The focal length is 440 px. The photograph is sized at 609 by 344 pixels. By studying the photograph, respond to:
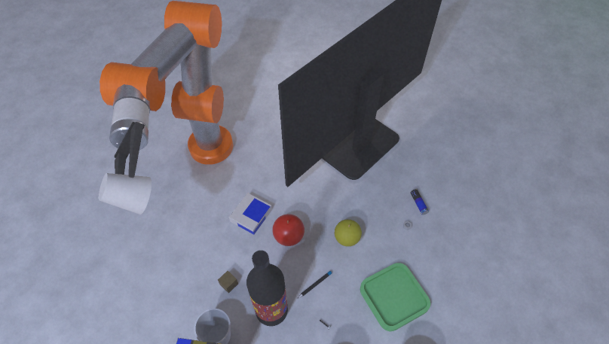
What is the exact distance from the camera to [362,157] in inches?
50.06

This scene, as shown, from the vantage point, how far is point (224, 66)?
150.4 cm

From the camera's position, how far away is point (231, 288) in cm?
105.6

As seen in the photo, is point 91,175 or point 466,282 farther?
point 91,175

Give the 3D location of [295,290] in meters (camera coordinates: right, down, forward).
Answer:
(-0.023, 0.284, 1.062)

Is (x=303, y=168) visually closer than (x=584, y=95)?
Yes

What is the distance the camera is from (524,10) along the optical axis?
1662 mm

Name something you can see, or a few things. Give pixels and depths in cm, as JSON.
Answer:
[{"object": "battery", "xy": [419, 202], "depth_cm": 117.6}, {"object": "cube", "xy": [227, 281], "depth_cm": 104.2}, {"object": "box", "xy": [250, 213], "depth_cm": 115.1}, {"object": "bottle", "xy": [267, 290], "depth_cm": 84.8}]

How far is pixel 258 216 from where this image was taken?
45.12 inches

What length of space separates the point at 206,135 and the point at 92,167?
1.183 feet

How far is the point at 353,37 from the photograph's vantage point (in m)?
0.923

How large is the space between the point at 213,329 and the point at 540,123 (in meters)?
1.108

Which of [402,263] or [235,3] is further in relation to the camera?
[235,3]

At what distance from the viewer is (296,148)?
102.9 centimetres

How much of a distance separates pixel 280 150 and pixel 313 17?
0.629 metres

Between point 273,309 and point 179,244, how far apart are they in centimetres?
34.7

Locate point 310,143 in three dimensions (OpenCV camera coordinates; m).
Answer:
(0.014, -0.069, 1.066)

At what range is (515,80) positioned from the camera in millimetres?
1458
